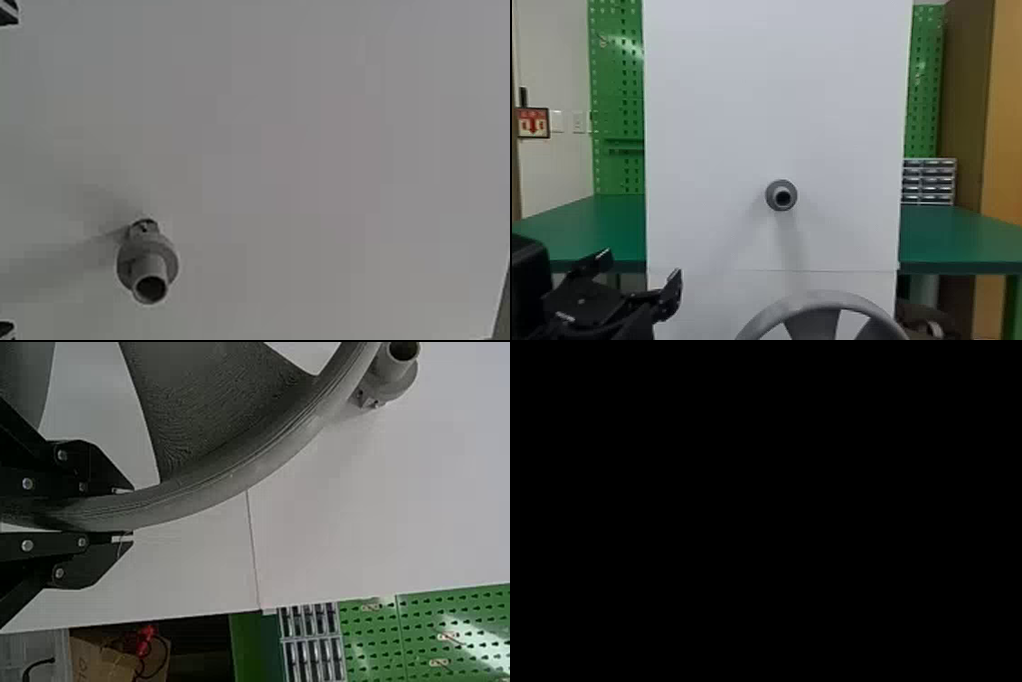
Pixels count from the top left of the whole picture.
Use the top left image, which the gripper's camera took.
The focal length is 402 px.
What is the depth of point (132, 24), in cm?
43.0
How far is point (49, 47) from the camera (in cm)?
41.9
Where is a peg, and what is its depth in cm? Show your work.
Position in the image: (149, 268)
Endpoints: (118, 262), (176, 262)
Apparent size = 176 - 118 = 58 px
Actual size ≈ 6.4 cm
Distance from the camera = focal length × actual size / apparent size = 402 × 6.4 / 58 = 44.4 cm
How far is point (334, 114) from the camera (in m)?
0.514
